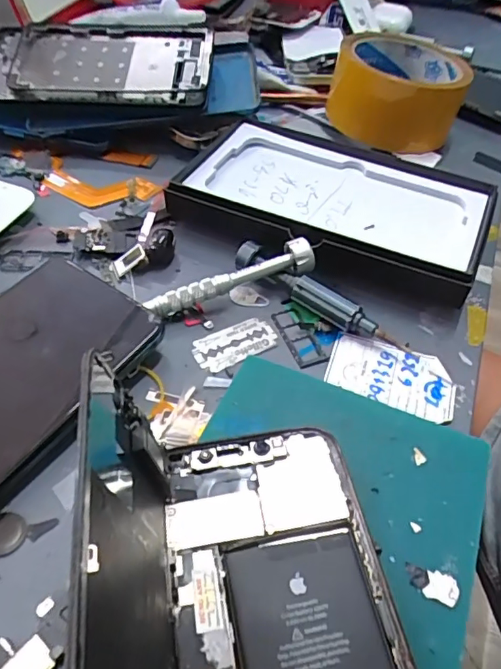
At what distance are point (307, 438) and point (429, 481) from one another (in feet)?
0.159

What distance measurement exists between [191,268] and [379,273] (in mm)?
103

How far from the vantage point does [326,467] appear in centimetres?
18.8

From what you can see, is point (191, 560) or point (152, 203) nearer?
point (191, 560)

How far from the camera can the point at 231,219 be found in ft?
0.960

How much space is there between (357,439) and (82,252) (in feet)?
0.598

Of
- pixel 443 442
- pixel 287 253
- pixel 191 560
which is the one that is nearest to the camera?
pixel 191 560

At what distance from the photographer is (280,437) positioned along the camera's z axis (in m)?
0.195

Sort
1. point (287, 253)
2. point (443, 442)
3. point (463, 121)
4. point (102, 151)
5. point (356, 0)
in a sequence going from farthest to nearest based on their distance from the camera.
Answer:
point (356, 0) > point (463, 121) > point (102, 151) > point (287, 253) > point (443, 442)

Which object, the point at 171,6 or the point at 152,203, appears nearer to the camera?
the point at 152,203

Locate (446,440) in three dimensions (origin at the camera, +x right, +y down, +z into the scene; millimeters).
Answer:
(79, 42, 208)

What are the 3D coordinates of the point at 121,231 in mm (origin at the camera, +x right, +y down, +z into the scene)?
(-76, -60, 304)

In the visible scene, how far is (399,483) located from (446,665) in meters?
0.058

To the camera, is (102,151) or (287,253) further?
(102,151)

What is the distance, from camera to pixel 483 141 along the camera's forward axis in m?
0.401

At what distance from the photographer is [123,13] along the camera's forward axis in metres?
0.429

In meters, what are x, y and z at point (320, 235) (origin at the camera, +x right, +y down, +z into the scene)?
(0.037, -0.052, 0.272)

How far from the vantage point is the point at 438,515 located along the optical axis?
0.186 meters

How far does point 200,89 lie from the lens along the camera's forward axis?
13.83 inches

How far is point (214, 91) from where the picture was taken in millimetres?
374

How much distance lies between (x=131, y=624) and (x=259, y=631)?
38mm

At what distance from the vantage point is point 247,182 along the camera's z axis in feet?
1.056

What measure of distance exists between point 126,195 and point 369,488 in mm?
236
